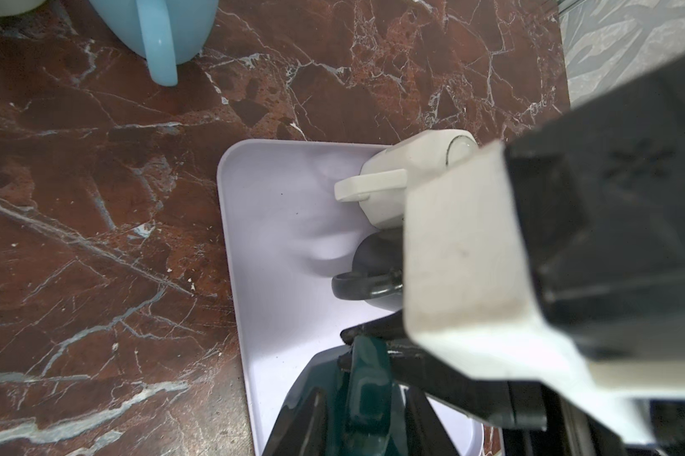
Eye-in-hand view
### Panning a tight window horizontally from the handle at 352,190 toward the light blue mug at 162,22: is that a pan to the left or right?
left

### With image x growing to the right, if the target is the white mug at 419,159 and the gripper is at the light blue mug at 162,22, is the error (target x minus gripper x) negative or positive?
positive

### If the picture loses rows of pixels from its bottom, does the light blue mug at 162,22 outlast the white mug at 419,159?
yes

